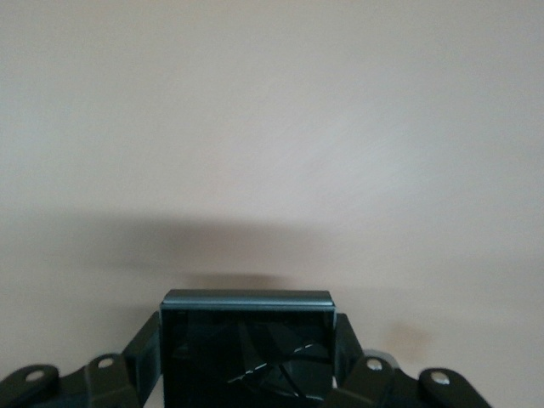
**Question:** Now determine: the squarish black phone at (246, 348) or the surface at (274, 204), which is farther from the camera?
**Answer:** the surface at (274, 204)

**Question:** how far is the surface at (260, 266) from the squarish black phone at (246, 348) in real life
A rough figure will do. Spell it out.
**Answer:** nine centimetres

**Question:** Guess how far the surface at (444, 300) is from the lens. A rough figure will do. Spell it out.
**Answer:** twenty-three centimetres

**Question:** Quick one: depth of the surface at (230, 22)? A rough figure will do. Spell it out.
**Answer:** twenty-two centimetres

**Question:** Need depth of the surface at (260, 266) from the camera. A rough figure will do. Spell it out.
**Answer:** twenty-two centimetres

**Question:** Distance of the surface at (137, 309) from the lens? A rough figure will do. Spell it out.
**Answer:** twenty-two centimetres

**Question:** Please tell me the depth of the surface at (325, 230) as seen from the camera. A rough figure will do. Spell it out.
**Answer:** twenty-three centimetres

